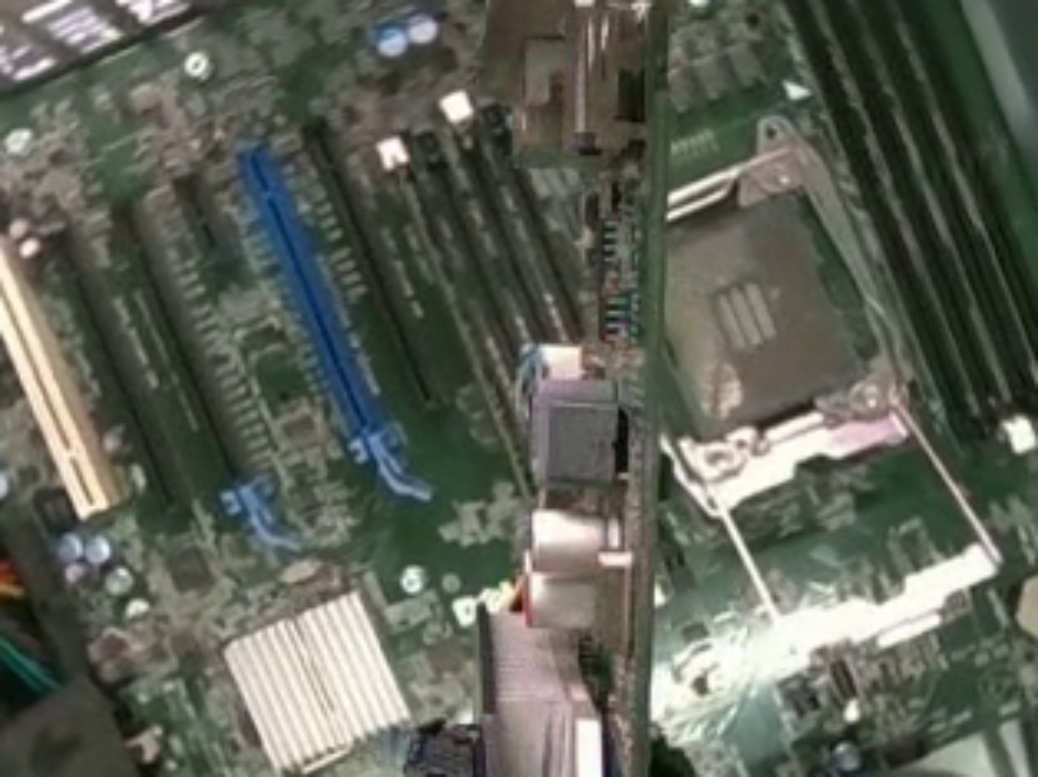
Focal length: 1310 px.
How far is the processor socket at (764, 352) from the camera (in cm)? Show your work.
Actual size ≈ 8.9 cm
Endpoints: (710, 175), (801, 469)
Apparent size = √((801 - 710)² + (469 - 175)²) = 308 px
Distance = focal length · actual size / apparent size = 1310 · 8.9 / 308 = 37.9 cm
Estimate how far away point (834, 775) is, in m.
0.383
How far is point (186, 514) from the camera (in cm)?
38.9
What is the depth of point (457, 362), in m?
0.384
